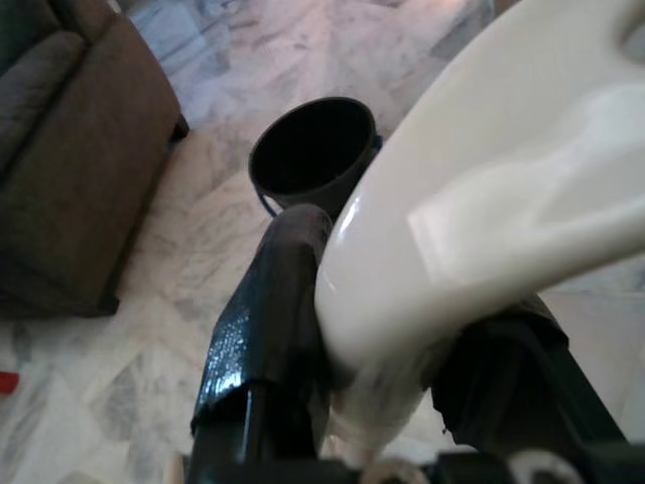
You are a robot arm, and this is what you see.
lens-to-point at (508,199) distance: 7.2 cm
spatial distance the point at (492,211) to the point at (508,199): 0.3 cm
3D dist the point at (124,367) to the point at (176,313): 18.8 cm
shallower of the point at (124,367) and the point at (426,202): The point at (426,202)
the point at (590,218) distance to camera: 6.3 cm
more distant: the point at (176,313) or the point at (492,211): The point at (176,313)
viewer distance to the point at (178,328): 106.9 cm
